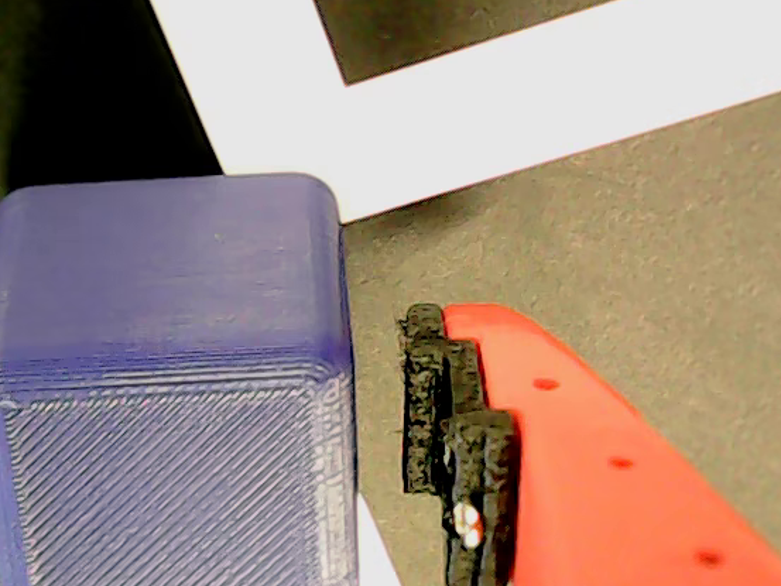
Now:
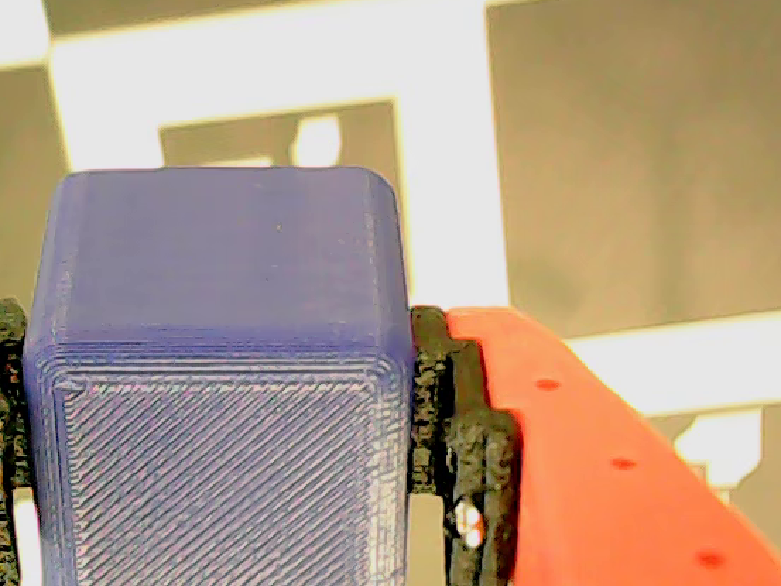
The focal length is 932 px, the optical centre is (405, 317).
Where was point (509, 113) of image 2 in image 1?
out of view
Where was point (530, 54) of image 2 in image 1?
out of view
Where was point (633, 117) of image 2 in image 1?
out of view
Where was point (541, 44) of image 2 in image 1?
out of view
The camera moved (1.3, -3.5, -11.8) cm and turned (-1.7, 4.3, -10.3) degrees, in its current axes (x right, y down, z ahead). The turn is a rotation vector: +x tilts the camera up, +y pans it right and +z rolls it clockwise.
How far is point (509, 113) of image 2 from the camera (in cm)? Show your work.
Match in image 1: out of view, so can't triangulate
Depth ~ 17.0 cm
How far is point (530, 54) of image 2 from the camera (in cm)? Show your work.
Match in image 1: out of view, so can't triangulate
Depth ~ 16.5 cm
